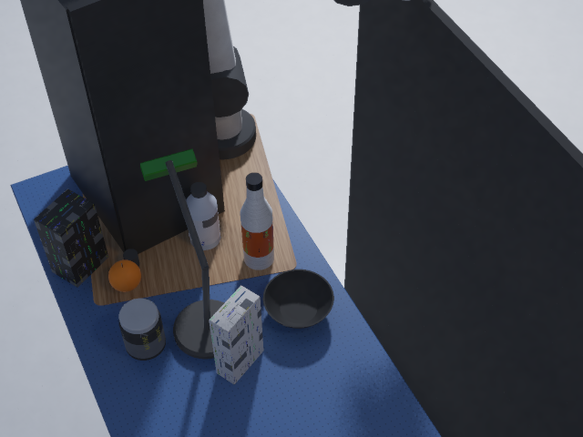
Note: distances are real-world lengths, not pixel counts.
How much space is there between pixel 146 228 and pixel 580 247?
0.805m

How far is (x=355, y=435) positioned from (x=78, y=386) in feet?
4.465

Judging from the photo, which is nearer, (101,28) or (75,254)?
(101,28)

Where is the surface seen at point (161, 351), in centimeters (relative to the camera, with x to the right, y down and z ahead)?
(-23.5, 24.2, 166.8)

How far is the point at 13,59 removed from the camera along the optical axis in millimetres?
3655

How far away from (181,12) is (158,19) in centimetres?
4.3

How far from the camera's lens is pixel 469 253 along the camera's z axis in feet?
6.529

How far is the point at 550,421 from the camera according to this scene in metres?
1.920

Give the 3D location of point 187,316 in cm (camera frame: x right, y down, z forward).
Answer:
(-19.3, 18.1, 170.4)

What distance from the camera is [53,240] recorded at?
5.522ft

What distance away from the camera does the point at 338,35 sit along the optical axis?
372.9 centimetres

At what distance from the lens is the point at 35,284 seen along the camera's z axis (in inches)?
115.91

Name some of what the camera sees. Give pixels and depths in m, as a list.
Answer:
- bowl [298, 299]: 1.743 m

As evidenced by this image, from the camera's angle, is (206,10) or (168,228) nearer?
(206,10)

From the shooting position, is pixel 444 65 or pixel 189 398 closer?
pixel 189 398

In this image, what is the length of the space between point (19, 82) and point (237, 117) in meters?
1.897

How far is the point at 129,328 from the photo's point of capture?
1590mm

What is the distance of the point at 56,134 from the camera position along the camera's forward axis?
11.094 ft
